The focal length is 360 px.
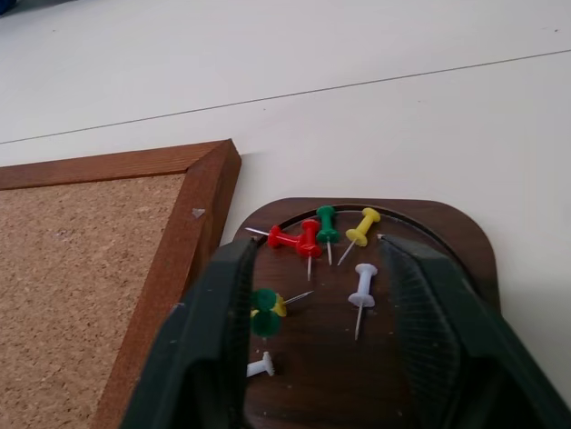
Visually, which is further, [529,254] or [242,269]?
[529,254]

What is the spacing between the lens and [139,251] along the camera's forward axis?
152 mm

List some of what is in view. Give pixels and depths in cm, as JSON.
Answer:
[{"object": "dark brown tray", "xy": [467, 234], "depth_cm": 11.4}]

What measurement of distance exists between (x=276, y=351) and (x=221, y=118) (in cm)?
14.5

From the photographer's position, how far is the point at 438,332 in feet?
0.215

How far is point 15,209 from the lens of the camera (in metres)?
0.195

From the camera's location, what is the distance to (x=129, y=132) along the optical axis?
0.751ft

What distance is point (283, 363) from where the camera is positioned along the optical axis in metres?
0.108

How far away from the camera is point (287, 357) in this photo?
0.109 metres

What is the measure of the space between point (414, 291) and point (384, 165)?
0.088 meters

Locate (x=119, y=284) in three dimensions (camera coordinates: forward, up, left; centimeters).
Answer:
(14.4, -2.9, 6.8)

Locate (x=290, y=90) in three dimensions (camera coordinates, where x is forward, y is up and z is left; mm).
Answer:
(210, 73, -3)

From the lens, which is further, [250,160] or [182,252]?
[250,160]

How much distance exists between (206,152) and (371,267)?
0.324ft

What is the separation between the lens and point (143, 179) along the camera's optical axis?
179 mm

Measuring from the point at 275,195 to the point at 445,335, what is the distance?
108 mm

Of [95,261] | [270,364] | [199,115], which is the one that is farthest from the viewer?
[199,115]

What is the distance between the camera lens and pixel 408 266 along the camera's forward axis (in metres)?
0.083
